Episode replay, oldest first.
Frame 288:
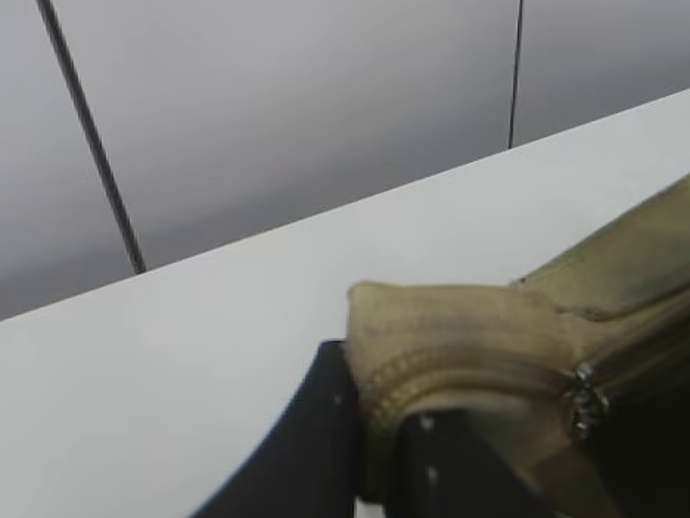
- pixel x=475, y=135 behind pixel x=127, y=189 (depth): 4.1 inches.
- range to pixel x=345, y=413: 3.7 inches.
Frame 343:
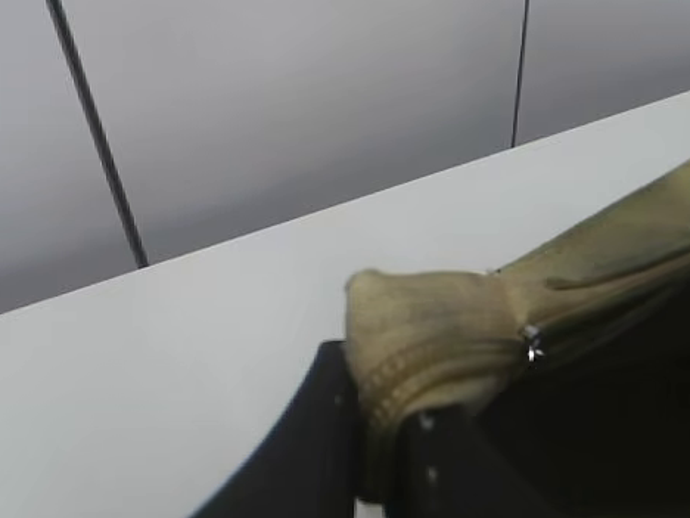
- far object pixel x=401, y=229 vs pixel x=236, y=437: Pixel x=401, y=229.
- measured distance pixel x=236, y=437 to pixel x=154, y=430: 1.8 inches.
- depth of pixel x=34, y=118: 18.6 inches.
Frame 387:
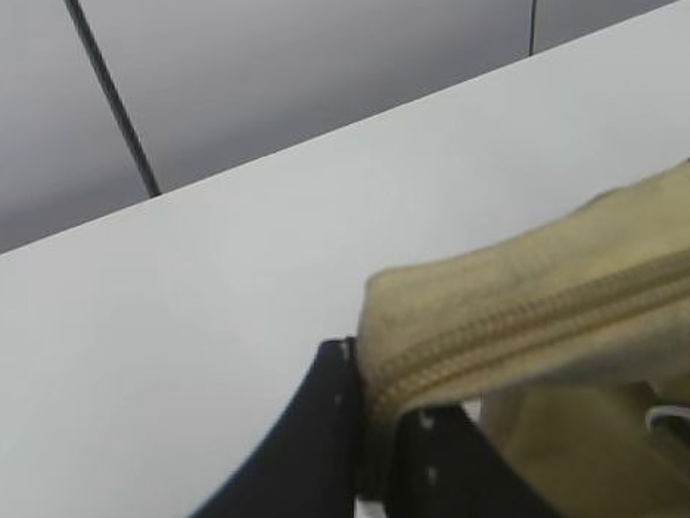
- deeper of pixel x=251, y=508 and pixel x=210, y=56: Pixel x=210, y=56.
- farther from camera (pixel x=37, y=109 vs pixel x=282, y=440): Pixel x=37, y=109.
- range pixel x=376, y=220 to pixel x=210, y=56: 7.0 inches.
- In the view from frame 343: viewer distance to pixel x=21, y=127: 18.7 inches.
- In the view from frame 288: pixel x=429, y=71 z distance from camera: 22.7 inches.
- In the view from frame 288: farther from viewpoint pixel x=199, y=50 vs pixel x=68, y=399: Pixel x=199, y=50.
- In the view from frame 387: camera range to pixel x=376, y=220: 17.0 inches.
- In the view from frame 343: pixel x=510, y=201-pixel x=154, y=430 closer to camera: Pixel x=154, y=430.
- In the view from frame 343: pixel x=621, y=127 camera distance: 22.5 inches.
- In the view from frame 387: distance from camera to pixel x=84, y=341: 15.8 inches.
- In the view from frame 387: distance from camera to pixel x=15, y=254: 18.0 inches.
